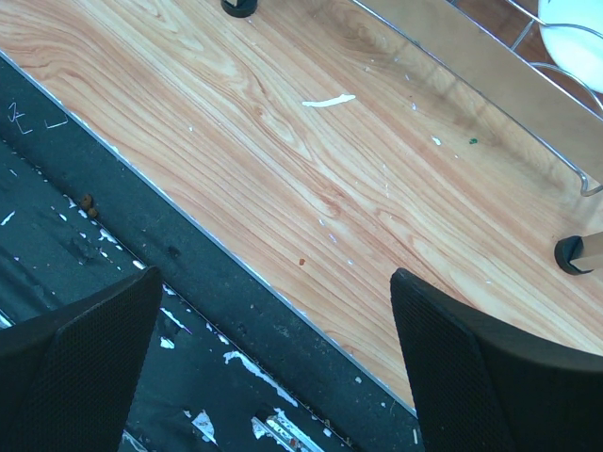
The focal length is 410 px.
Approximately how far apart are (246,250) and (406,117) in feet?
0.43

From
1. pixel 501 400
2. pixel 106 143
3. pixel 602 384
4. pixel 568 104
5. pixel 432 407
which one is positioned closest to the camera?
pixel 602 384

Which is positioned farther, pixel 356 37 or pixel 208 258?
pixel 356 37

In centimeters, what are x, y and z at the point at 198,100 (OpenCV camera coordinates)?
(-6.1, -7.4, 23.6)

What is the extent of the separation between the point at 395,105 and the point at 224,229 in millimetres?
132

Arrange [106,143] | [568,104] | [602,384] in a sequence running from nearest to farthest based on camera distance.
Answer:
[602,384], [568,104], [106,143]

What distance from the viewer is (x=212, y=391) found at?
20.1 cm

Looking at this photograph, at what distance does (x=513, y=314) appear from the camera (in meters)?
0.24

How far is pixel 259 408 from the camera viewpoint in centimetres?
20.3

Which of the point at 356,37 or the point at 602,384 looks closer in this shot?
the point at 602,384

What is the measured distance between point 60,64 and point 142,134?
0.06 m

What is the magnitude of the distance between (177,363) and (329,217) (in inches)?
4.40

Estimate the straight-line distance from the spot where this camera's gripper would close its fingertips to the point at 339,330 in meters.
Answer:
0.08

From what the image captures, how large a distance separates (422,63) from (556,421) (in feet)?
0.83

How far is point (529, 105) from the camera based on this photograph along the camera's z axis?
198 mm

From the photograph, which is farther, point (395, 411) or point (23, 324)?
point (395, 411)

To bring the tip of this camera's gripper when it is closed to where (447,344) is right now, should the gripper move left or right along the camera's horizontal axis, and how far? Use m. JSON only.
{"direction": "right", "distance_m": 0.044}

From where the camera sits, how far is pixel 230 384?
20.3 cm

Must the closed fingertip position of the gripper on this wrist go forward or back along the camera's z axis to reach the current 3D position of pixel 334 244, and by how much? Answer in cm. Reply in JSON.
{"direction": "forward", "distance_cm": 8.0}

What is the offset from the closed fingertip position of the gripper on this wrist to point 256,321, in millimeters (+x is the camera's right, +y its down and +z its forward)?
(-16, 35, 79)

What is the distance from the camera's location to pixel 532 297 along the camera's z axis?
0.24 m

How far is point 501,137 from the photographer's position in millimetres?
264

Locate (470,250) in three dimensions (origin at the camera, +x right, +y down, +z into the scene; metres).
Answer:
(0.100, 0.015, 0.241)

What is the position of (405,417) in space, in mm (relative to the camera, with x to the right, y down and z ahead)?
(59, 108, 230)

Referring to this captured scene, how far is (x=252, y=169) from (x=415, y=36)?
0.11 meters

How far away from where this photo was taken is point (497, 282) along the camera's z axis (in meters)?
0.24

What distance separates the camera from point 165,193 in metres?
0.22
